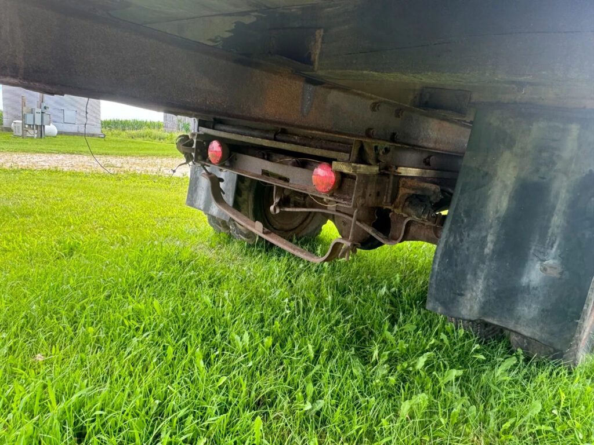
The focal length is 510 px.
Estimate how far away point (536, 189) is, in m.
1.85
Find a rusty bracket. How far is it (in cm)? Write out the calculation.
Pixel: (272, 237)
Edges: (202, 176), (347, 255)
Apparent size = √((347 − 202)² + (255 − 176)²) = 165 px
True size ≈ 85.0 cm
Depth = focal length × true size ÷ apparent size = 510 × 85.0 ÷ 165 = 262.7 cm
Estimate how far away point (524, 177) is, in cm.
186.3
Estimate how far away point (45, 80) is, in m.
1.40
